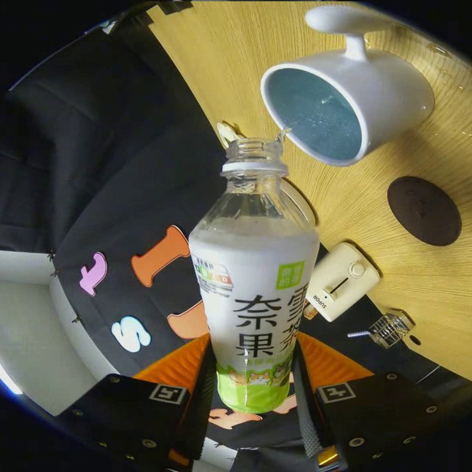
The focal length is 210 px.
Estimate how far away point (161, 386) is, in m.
0.069
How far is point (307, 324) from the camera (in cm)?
69.7
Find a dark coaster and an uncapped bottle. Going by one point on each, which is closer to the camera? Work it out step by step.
Dark coaster: at (424, 210), depth ≈ 18.1 cm
Uncapped bottle: at (254, 276), depth ≈ 7.9 cm
Depths: 7.9 < 18.1
Closer: uncapped bottle
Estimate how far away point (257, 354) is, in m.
0.097
